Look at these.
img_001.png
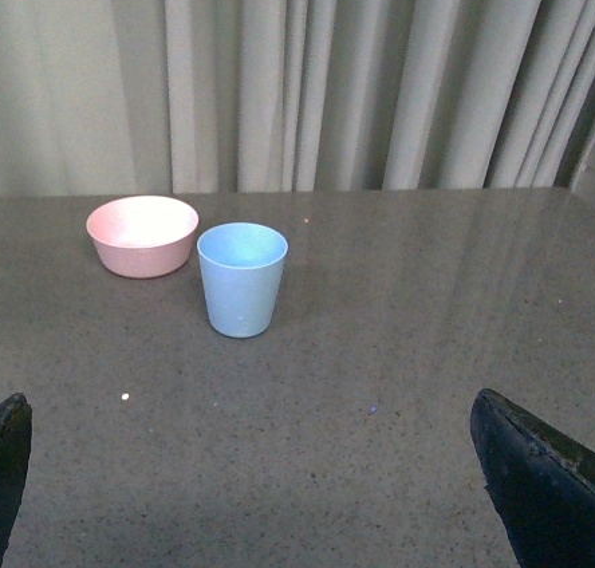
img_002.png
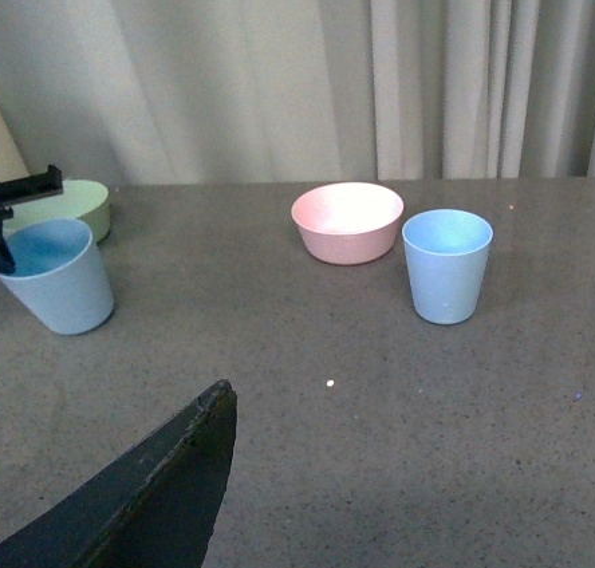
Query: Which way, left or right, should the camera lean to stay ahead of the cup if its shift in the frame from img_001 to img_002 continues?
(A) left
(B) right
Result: (B) right
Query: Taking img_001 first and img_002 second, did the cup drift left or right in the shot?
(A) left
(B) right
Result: (B) right
